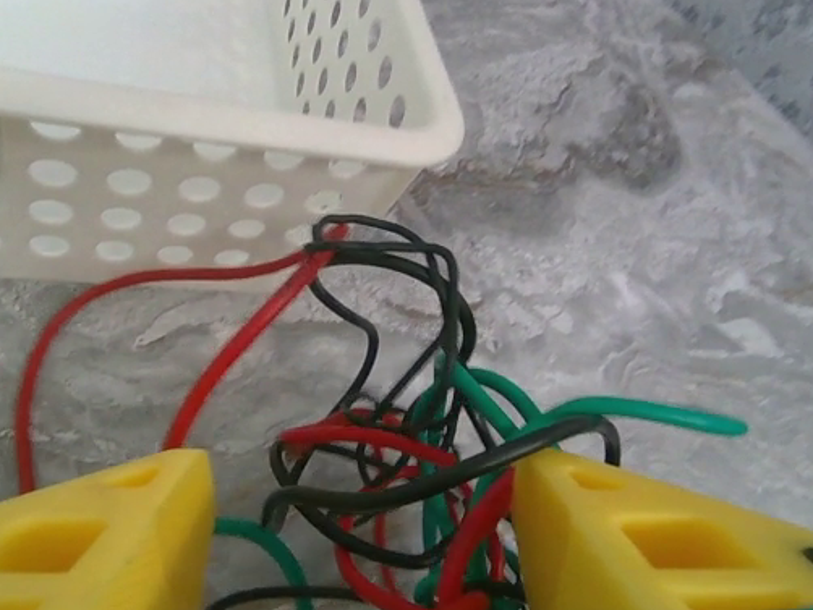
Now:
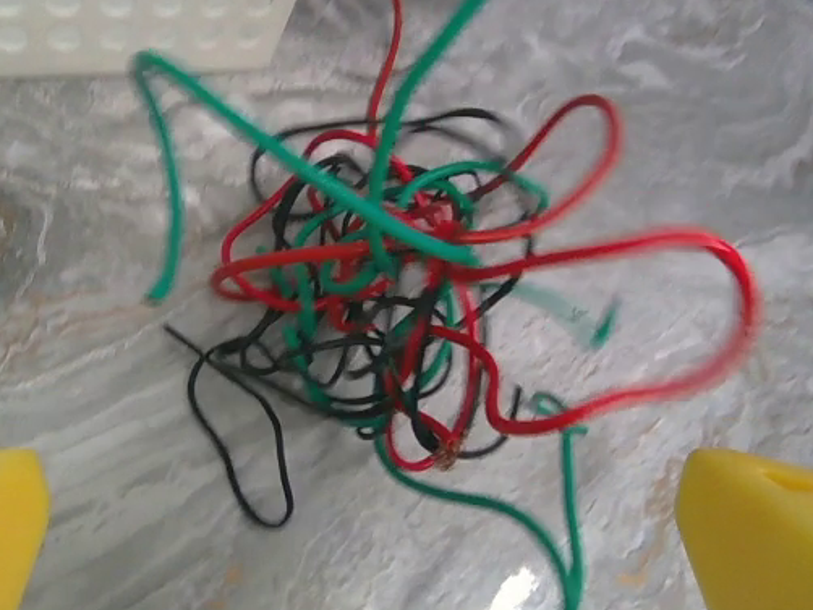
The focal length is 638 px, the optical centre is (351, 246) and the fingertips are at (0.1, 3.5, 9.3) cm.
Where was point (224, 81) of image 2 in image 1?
[245, 303]
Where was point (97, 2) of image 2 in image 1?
[96, 214]
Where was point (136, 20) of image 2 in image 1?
[145, 234]
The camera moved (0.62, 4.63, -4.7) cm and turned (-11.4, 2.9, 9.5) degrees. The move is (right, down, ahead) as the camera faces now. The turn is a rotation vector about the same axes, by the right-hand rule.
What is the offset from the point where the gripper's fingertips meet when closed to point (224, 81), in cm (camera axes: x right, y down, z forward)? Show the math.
Match in image 1: (245, 303)
Lens distortion: small
Without the rotation = (245, 303) rotated by (11.4, -2.9, -9.5) degrees = (212, 196)
Disparity in y = 196 - 81 = 115 px
Pixels from centre = 196 - 246 = -50 px
Depth = (focal length * move down - pixels from centre * move ahead) / disparity = (638 * 4.63 - (-50) * (-4.7)) / 115 = (2953.94 - 235) / 115 = 2718.94 / 115 = 23.6 cm
Right of the camera = (x - centre x) * depth / focal length = (224 - 351) * 23.6 / 638 = -4.7 cm
Down from the camera = (y - centre y) * depth / focal length = (81 - 246) * 23.6 / 638 = -6.1 cm
From the fingertips = (right, down, depth) - fingertips = (-4.7, -6.1, 23.6) - (0.1, 3.5, 9.3) = (-4.8, -9.6, 14.3) cm
Between the fingers? no
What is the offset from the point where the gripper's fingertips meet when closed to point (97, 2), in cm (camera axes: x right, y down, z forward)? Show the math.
Match in image 1: (96, 214)
Lens distortion: small
Without the rotation = (96, 214) rotated by (11.4, -2.9, -9.5) degrees = (38, 130)
Disparity in y = 130 - 2 = 128 px
Pixels from centre = 130 - 246 = -116 px
Depth = (focal length * move down - pixels from centre * move ahead) / disparity = (638 * 4.63 - (-116) * (-4.7)) / 128 = (2953.94 - 545.2) / 128 = 2408.74 / 128 = 18.8 cm
Right of the camera = (x - centre x) * depth / focal length = (97 - 351) * 18.8 / 638 = -7.5 cm
Down from the camera = (y - centre y) * depth / focal length = (2 - 246) * 18.8 / 638 = -7.2 cm
From the fingertips = (right, down, depth) - fingertips = (-7.5, -7.2, 18.8) - (0.1, 3.5, 9.3) = (-7.6, -10.7, 9.5) cm
Between the fingers? no
